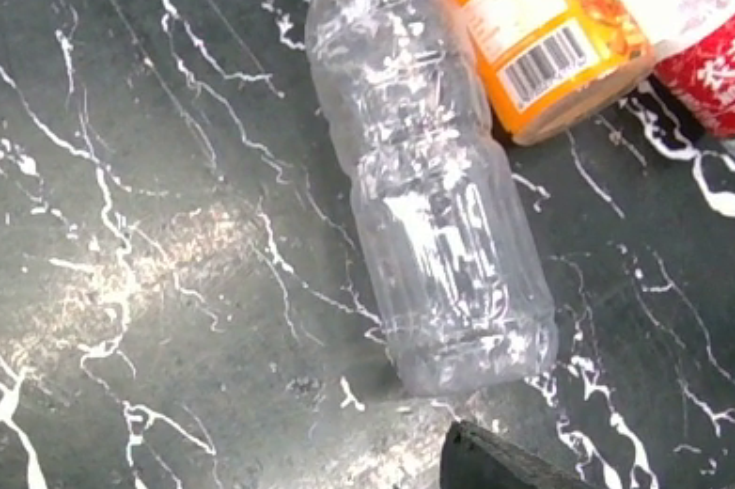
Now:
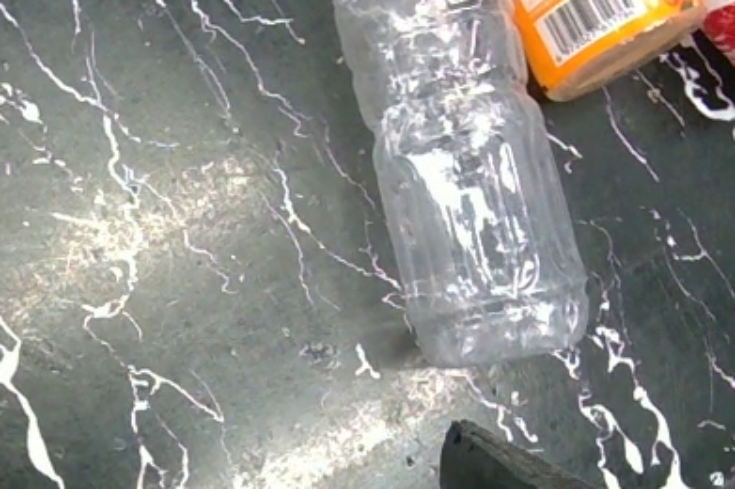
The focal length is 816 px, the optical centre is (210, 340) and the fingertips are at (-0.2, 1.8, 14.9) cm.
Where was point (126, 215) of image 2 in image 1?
[119, 259]
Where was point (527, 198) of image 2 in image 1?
[494, 234]
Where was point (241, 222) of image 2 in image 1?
[228, 265]
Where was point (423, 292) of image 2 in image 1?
[402, 326]
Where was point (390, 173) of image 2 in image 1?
[367, 216]
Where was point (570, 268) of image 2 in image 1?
[538, 298]
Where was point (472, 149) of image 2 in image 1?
[444, 191]
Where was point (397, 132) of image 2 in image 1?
[373, 177]
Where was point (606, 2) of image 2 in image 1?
[560, 53]
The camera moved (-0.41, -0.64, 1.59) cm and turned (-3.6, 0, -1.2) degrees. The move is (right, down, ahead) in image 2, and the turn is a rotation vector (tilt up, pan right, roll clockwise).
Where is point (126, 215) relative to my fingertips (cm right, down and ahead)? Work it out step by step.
In image 1: (119, 259)
Lens distortion: small
Corrected for the turn = (119, 259) rotated by (3.6, 0, 1.2) degrees = (121, 205)
Parallax in y = 205 - 215 = -10 px
Pixels from centre = 205 - 340 = -135 px
Depth = (focal length * move down - pixels from centre * move ahead) / parallax = (816 * (-0.64) - (-135) * 1.59) / (-10) = (-522.24 - (-214.65)) / (-10) = -307.59 / (-10) = 30.8 cm
Right of the camera = (x - centre x) * depth / focal length = (126 - 210) * 30.8 / 816 = -3.2 cm
Down from the camera = (y - centre y) * depth / focal length = (215 - 340) * 30.8 / 816 = -4.7 cm
Offset = (right, down, depth) - fingertips = (-3.2, -4.7, 30.8) - (-0.2, 1.8, 14.9) = (-3.0, -6.5, 15.9) cm
Is that point where the fingertips would close? no
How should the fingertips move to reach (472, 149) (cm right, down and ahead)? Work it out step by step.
In image 1: (444, 191)
Lens distortion: small, but the parallax is too slight for a reliable depth
Depth by eye: about 28.5 cm
Right of the camera = (x - centre x) * depth / focal length = (472 - 210) * 28.5 / 816 = 9.2 cm
Down from the camera = (y - centre y) * depth / focal length = (149 - 340) * 28.5 / 816 = -6.7 cm
Offset = (right, down, depth) - fingertips = (9.2, -6.7, 28.5) - (-0.2, 1.8, 14.9) = (9.4, -8.5, 13.6) cm
Is that point where the fingertips would close? no
